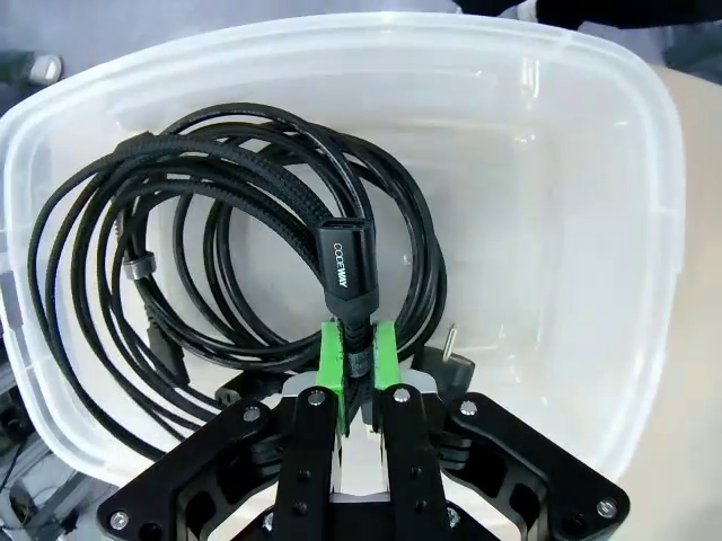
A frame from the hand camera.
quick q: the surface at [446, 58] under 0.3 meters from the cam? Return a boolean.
True
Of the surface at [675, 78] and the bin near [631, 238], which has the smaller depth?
The bin near [631, 238] sits closer.
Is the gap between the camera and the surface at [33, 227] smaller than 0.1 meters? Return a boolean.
False
